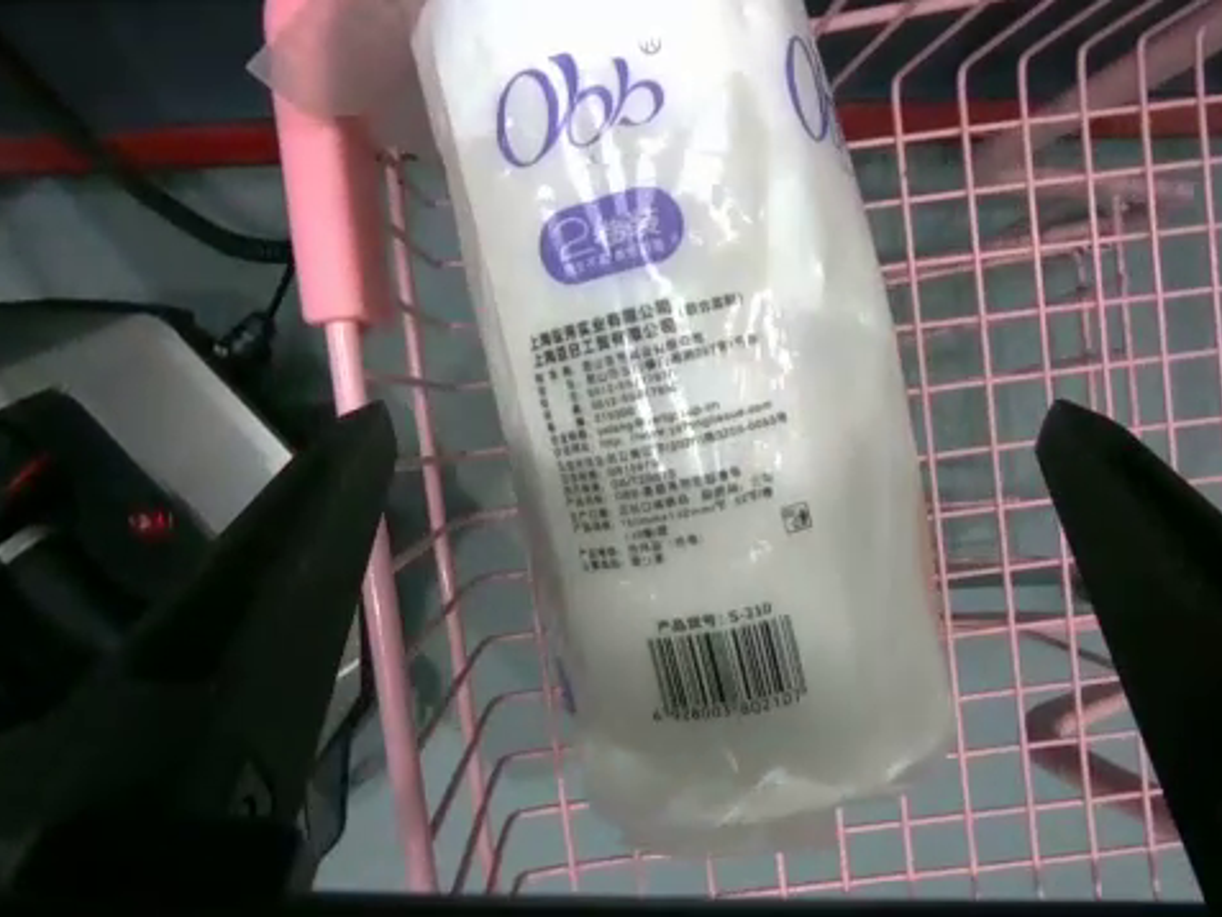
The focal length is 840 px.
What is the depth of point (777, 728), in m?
0.16
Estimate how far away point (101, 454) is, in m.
0.66
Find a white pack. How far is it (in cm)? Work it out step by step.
Position in the image: (687, 329)
Endpoints: (510, 444), (895, 357)
Apparent size = √((895 − 510)² + (444 − 357)²) = 395 px
Physical size ≈ 7.8 cm
Depth = focal length × physical size ÷ apparent size = 840 × 7.8 ÷ 395 = 16.6 cm
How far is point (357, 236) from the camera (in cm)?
17.8
